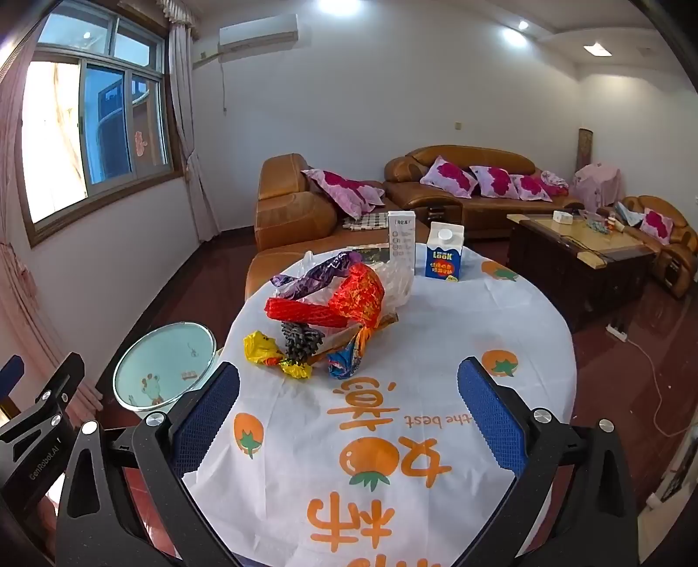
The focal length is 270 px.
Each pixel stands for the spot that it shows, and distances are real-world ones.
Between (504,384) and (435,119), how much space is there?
3.07 meters

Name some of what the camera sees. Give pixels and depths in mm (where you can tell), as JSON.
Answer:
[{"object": "blue-and-white milk carton", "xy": [444, 257], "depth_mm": 514}, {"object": "dark coffee table", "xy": [580, 249]}, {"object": "bin", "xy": [166, 367], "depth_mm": 468}, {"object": "tall white box", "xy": [402, 240], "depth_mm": 526}, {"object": "white cable", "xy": [651, 362]}]

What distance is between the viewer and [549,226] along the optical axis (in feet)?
4.37

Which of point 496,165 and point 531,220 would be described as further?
point 496,165

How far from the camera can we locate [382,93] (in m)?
2.29

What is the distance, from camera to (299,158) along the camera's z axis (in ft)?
5.82

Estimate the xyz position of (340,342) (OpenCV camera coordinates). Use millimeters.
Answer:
(-7, 70, 335)

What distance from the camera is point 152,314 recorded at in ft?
5.02

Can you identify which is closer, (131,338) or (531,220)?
(131,338)

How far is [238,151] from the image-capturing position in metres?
2.38

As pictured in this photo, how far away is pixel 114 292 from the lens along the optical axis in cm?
115.3

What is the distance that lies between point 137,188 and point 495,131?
3726mm

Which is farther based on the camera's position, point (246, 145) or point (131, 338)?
point (246, 145)

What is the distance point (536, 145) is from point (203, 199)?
417.5cm

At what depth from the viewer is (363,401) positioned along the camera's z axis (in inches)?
11.42

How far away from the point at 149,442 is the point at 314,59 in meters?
3.10

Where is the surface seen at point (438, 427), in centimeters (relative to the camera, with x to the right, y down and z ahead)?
(9.9, 14.9, 24.6)

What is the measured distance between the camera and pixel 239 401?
297 millimetres
